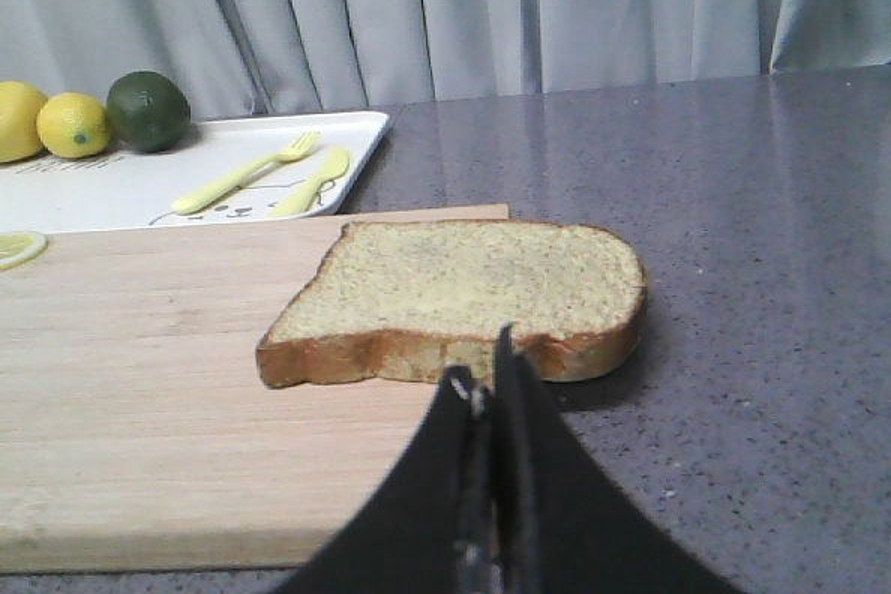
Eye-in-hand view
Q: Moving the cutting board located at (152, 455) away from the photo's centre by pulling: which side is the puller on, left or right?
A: left
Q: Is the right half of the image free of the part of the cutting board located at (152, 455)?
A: yes
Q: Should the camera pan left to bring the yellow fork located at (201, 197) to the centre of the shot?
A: yes
